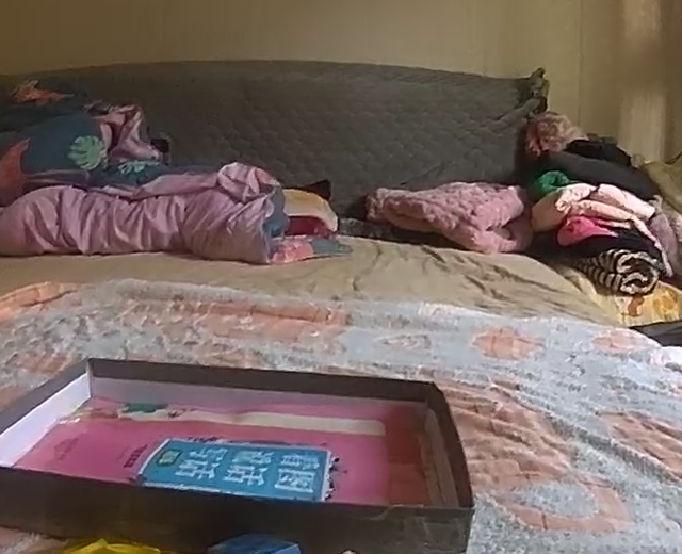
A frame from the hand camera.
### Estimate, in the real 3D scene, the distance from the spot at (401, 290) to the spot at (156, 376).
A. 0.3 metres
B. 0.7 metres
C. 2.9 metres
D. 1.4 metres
B

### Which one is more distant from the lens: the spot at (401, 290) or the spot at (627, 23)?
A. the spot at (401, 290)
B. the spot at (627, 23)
B

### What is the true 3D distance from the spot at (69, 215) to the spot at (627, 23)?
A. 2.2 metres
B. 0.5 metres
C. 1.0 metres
A

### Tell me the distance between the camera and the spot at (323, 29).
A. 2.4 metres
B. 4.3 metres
A

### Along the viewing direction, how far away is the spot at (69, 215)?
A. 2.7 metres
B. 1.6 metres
B

